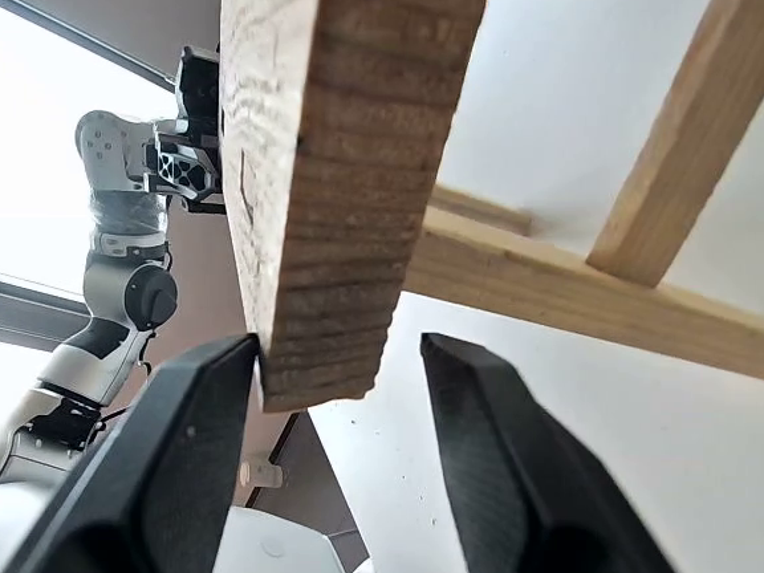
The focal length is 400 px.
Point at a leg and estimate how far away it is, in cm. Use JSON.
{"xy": [697, 122], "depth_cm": 10.4}
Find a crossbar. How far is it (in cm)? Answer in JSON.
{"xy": [577, 288], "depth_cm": 11.4}
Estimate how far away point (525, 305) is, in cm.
11.4
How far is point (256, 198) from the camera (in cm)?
10.1
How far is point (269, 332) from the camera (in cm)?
8.9
